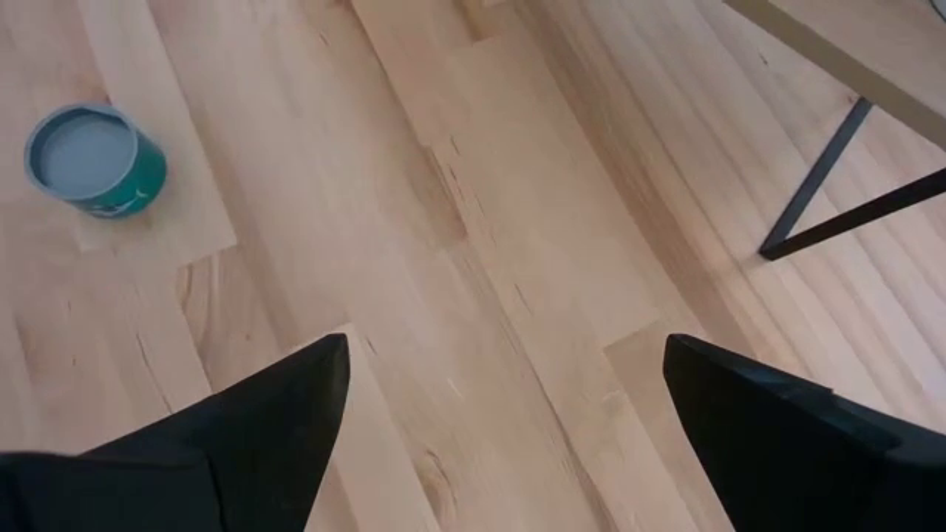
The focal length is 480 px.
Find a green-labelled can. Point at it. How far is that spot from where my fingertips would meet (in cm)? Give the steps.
Where the fingertips would meet: at (513, 351), depth: about 10.9 cm
Green-labelled can: at (96, 164), depth: about 29.1 cm
Forward = object depth - fingertip depth = 29.1 - 10.9 = 18.2 cm
Right of the fingertips: about -23.9 cm
Down from the fingertips: about -8.4 cm
Distance = sqrt(forward^2 + right^2 + down^2) = sqrt(18.2^2 + (-23.9)^2 + (-8.4)^2) = 31.2 cm
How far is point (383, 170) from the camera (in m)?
0.33
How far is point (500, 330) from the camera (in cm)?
30.7
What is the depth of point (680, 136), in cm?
35.3
